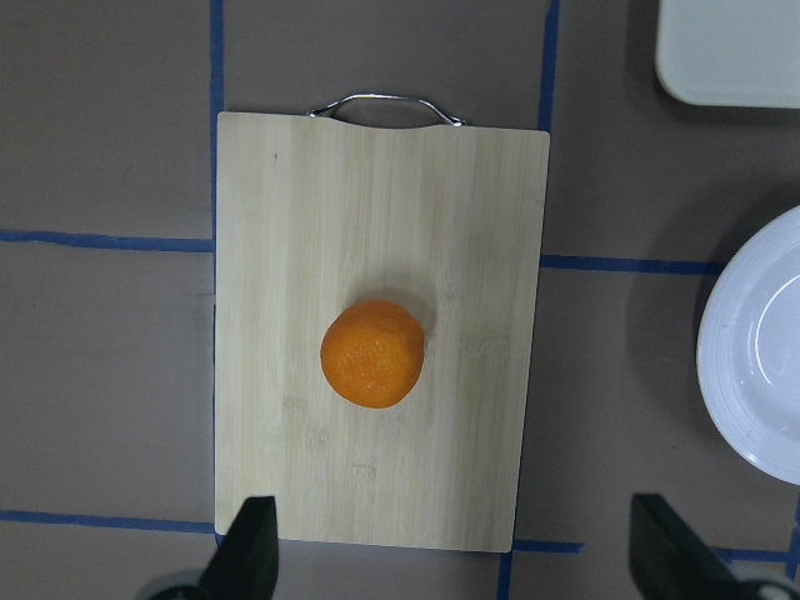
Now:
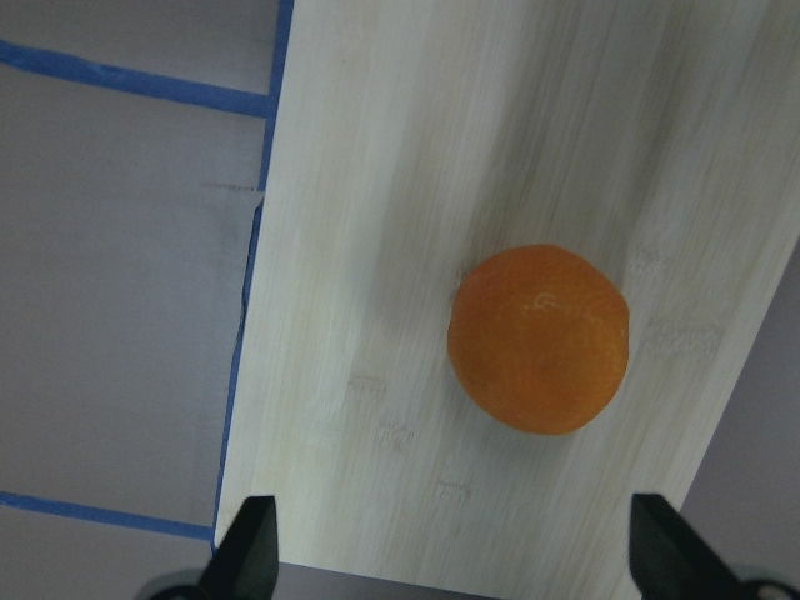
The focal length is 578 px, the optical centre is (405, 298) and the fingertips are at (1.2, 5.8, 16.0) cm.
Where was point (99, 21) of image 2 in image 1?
[114, 214]
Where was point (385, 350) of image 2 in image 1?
[302, 379]
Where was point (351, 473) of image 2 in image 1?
[295, 466]
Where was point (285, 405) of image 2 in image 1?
[246, 425]
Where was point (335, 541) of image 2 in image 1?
[293, 518]
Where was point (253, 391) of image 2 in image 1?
[225, 419]
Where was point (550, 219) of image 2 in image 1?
[383, 284]
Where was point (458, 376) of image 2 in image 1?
[330, 384]
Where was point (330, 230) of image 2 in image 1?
[256, 311]
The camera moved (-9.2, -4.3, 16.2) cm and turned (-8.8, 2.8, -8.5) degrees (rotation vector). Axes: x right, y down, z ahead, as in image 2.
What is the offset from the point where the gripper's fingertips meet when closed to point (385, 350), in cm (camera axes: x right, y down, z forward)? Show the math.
Match in image 1: (302, 379)
Lens distortion: small
With the camera's turn undone = (302, 379) rotated by (8.8, -2.8, 8.5) degrees = (269, 272)
Shift in x = 269 − 385 = -116 px
Pixels from centre = 269 − 405 = -136 px
Depth = (focal length × move right − pixels from centre × move ahead) / shift = (578 × (-9.2) − (-136) × 16.2) / (-116) = (-5317.6 − (-2203.2)) / (-116) = -3114.4 / (-116) = 26.8 cm
Right of the camera = (x − centre x) × depth / focal length = (385 − 405) × 26.8 / 578 = -0.9 cm
Down from the camera = (y − centre y) × depth / focal length = (350 − 298) × 26.8 / 578 = 2.4 cm
Offset = (right, down, depth) − fingertips = (-0.9, 2.4, 26.8) − (1.2, 5.8, 16.0) = (-2.1, -3.4, 10.8) cm
Would closing now pinch that exact spot? no
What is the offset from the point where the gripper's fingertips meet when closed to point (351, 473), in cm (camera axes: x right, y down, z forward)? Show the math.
Match in image 1: (295, 466)
Lens distortion: small
With the camera's turn undone = (295, 466) rotated by (8.8, -2.8, 8.5) degrees = (252, 355)
Shift in y = 355 − 473 = -118 px
Pixels from centre = 355 − 298 = 57 px
Depth = (focal length × move down − pixels from centre × move ahead) / shift = (578 × (-4.3) − 57 × 16.2) / (-118) = (-2485.4 − 923.4) / (-118) = -3408.8 / (-118) = 28.9 cm
Right of the camera = (x − centre x) × depth / focal length = (351 − 405) × 28.9 / 578 = -2.7 cm
Down from the camera = (y − centre y) × depth / focal length = (473 − 298) × 28.9 / 578 = 8.8 cm
Offset = (right, down, depth) − fingertips = (-2.7, 8.8, 28.9) − (1.2, 5.8, 16.0) = (-3.9, 3.0, 12.9) cm
Would closing now pinch that exact spot? no
